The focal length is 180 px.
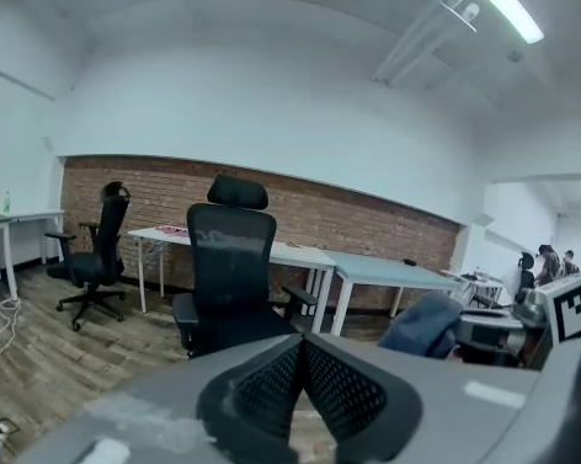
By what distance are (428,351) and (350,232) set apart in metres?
1.83

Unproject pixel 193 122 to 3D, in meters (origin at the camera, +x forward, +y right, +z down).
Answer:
(1.487, -0.887, -1.017)

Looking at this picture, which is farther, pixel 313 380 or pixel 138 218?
pixel 138 218

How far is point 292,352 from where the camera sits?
90 millimetres

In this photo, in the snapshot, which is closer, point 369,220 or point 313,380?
point 313,380

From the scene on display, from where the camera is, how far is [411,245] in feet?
6.55

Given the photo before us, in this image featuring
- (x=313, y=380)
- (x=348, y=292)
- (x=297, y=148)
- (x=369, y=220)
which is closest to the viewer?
(x=313, y=380)

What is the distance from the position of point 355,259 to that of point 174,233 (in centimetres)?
157.6

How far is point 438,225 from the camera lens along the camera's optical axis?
2.01 meters

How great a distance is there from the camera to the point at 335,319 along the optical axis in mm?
1204

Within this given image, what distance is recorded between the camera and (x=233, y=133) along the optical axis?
5.077 ft

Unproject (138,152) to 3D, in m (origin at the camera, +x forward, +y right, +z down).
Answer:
(1.458, -1.468, -0.794)

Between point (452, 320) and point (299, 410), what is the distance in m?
1.08

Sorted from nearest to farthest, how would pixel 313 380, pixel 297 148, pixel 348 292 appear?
pixel 313 380, pixel 348 292, pixel 297 148

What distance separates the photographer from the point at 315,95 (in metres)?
1.57

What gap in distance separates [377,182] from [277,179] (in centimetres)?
99.2

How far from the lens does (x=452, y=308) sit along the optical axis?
0.496ft

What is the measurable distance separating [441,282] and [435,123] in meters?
1.86

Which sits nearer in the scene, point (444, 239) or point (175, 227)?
point (175, 227)

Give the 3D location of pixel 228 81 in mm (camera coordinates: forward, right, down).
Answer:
(1463, -588, -1422)

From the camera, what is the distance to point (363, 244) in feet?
6.32

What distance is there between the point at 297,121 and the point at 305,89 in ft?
1.17

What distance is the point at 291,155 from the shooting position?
64.18 inches
